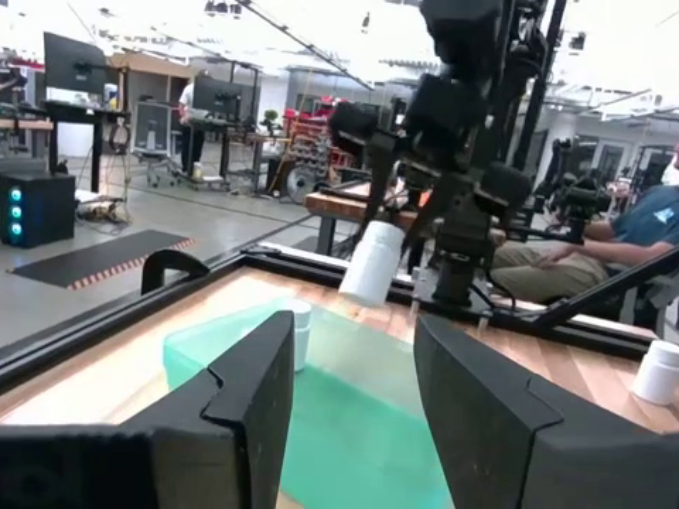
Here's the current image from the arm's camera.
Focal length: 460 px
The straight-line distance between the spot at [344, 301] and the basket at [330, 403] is thirty centimetres.
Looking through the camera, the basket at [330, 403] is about forty-six centimetres away.
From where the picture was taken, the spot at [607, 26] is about four hundred thirty-three centimetres away.
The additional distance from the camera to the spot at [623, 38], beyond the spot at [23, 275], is one hundred sixty-six centimetres.
